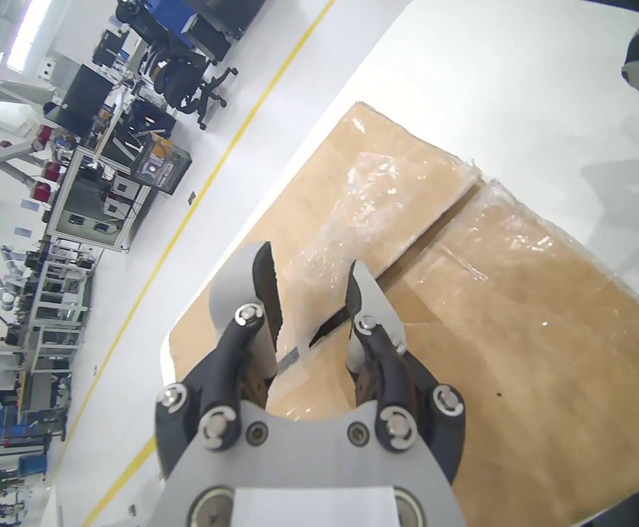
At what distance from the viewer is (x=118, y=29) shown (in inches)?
137.13

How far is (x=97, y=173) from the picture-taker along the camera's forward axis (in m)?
2.898

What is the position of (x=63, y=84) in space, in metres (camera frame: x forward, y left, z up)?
(3.781, 4.487, 3.295)

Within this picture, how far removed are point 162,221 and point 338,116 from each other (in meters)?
2.820

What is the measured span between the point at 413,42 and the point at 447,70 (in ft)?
0.333

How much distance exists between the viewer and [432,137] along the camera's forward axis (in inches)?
12.13

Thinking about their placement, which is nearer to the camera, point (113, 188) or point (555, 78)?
point (555, 78)

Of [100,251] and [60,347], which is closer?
[60,347]

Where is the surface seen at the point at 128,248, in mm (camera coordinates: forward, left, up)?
(3233, 2556, 255)

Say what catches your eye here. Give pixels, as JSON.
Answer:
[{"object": "crinkled clear tape", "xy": [360, 200]}]

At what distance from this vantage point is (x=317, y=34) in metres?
1.692

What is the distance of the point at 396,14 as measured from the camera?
1248 mm

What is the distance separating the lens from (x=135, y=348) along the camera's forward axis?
7.502 feet

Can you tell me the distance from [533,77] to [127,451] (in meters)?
3.141

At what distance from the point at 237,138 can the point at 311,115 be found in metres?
0.843

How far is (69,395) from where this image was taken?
371.2cm

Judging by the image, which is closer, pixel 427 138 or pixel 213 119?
pixel 427 138

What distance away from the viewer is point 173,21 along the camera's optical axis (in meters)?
2.774
